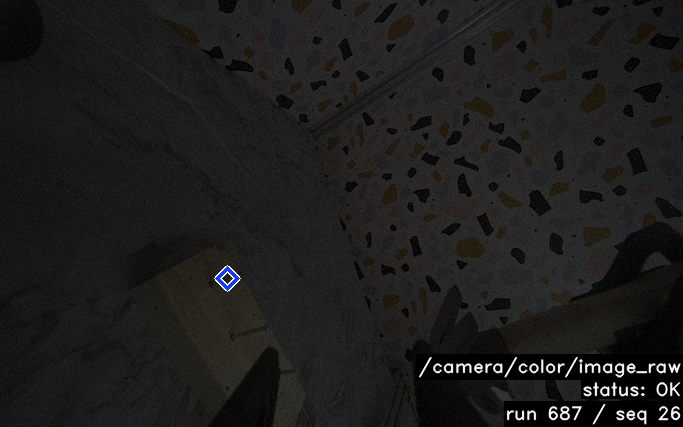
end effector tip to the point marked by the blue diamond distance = 158 millimeters
